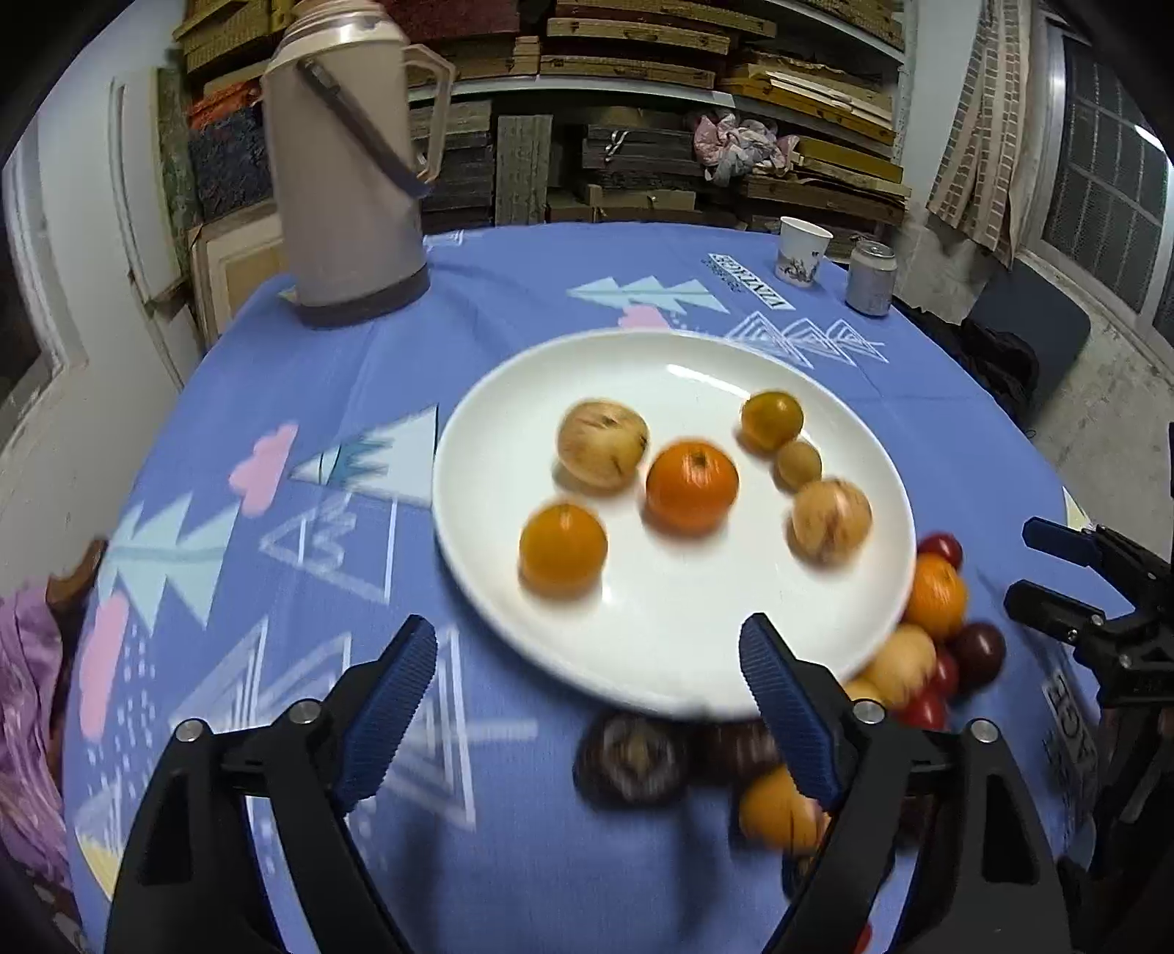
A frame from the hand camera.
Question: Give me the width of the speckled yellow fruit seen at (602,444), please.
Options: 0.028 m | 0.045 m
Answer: 0.045 m

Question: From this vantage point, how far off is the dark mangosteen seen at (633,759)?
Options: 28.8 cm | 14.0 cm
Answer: 14.0 cm

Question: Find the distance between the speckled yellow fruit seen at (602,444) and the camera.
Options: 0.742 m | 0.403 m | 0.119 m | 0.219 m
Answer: 0.219 m

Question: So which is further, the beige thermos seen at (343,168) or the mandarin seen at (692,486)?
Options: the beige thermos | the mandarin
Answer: the beige thermos

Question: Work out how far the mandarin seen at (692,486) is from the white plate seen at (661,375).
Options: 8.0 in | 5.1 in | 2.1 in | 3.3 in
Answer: 5.1 in

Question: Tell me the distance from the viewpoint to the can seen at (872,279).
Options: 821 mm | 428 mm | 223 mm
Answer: 428 mm

